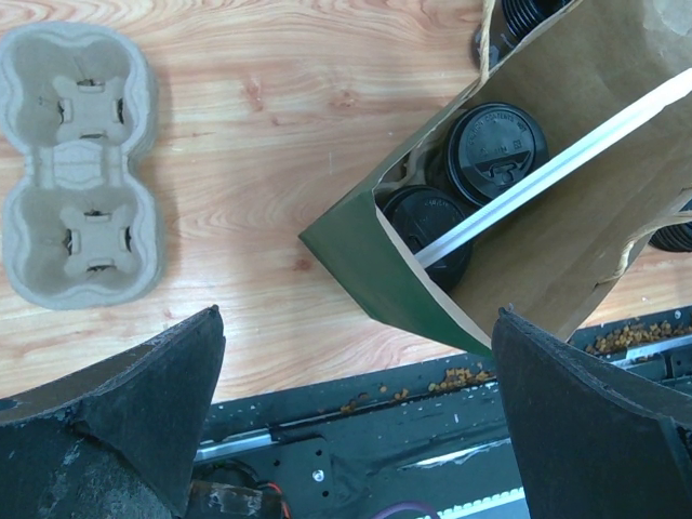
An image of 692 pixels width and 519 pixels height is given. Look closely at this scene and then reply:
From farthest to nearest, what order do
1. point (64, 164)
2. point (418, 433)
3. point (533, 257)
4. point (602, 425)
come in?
point (418, 433)
point (64, 164)
point (533, 257)
point (602, 425)

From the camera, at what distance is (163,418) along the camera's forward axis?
103mm

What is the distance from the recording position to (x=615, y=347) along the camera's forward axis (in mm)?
537

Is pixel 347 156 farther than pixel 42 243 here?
Yes

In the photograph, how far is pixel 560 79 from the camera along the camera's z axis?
34.1cm

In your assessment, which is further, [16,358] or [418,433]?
[418,433]

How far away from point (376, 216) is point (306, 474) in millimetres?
334

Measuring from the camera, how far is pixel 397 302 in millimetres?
295

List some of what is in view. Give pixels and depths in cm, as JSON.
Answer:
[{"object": "bag", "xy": [587, 233], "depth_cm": 26.8}, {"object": "wrapped straw", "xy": [567, 160], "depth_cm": 25.6}, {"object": "pulp cup carrier", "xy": [78, 162], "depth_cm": 35.2}]

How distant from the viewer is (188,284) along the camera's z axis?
43.5cm

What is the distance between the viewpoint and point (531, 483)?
0.11 m

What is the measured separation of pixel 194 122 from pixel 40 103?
0.12 m

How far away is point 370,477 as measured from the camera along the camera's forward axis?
18.00 inches

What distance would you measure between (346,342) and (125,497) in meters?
0.38

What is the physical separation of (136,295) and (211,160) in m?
0.15

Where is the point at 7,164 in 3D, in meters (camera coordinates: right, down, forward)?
(-0.292, -0.082, 0.410)

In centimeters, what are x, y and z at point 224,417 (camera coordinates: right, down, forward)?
(-11.5, 15.1, 44.6)

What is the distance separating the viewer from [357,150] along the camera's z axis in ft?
1.55
